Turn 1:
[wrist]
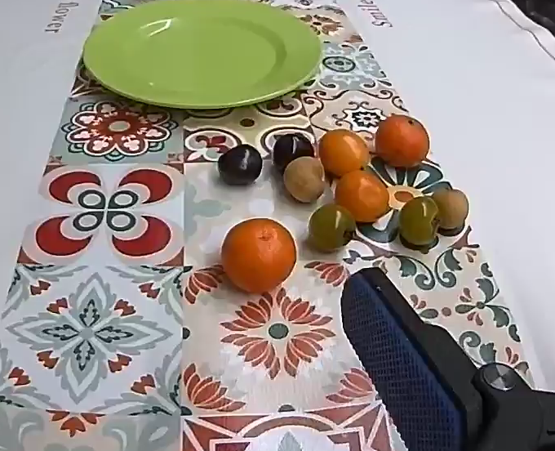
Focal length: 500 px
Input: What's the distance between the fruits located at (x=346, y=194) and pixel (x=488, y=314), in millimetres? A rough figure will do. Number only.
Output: 117
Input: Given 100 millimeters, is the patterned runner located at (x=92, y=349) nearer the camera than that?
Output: no
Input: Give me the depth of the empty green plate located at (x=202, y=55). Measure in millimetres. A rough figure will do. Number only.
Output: 442
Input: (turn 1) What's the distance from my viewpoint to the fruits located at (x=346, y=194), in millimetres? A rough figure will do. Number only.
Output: 309
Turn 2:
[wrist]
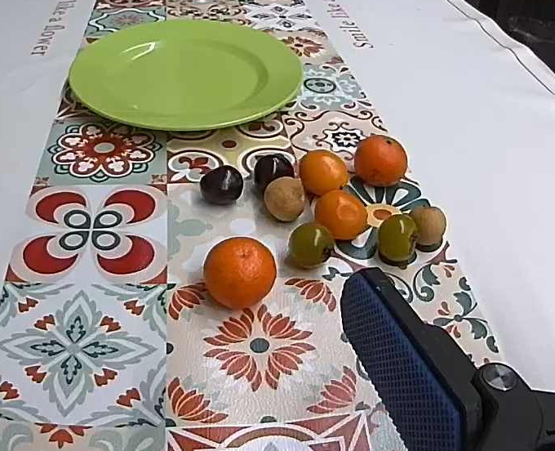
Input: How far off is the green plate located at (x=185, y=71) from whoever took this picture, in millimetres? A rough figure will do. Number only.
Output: 468
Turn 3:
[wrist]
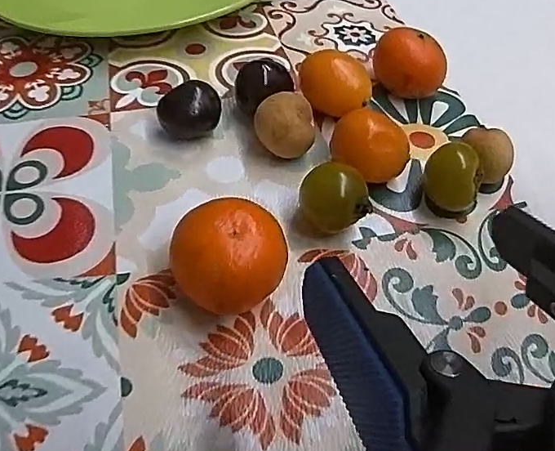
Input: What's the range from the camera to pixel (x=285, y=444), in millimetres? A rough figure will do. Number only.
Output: 157
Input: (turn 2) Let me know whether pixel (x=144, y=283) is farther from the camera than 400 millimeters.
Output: no
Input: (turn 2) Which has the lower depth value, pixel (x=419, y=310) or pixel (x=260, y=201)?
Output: pixel (x=419, y=310)
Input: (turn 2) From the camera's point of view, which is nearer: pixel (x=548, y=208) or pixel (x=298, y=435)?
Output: pixel (x=298, y=435)
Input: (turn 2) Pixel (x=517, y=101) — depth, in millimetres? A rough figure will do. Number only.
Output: 504
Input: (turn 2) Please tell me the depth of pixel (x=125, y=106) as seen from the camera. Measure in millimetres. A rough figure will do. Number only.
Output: 400
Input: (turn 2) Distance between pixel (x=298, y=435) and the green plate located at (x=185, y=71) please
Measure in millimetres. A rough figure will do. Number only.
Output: 359
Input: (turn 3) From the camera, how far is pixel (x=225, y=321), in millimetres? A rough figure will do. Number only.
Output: 180
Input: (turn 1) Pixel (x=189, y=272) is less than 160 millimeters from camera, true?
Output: no
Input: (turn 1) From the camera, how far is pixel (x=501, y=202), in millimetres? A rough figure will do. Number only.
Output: 350
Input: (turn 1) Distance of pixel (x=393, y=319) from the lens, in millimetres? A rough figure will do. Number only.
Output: 99
